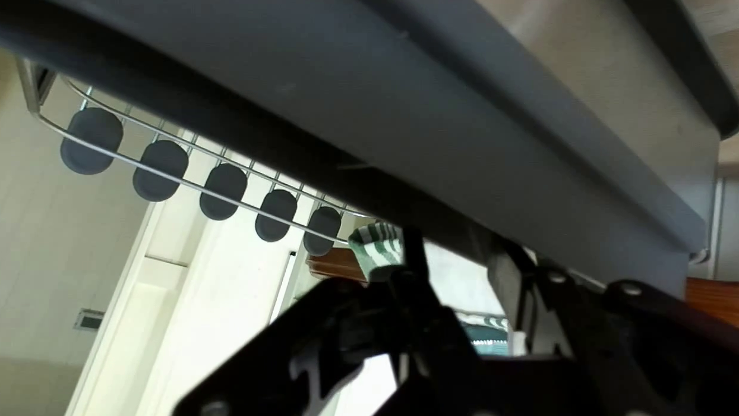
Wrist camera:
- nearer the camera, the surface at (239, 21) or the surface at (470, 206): The surface at (239, 21).
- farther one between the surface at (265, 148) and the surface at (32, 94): The surface at (32, 94).
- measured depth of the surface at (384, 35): 9.9cm.
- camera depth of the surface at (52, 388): 233.9cm.
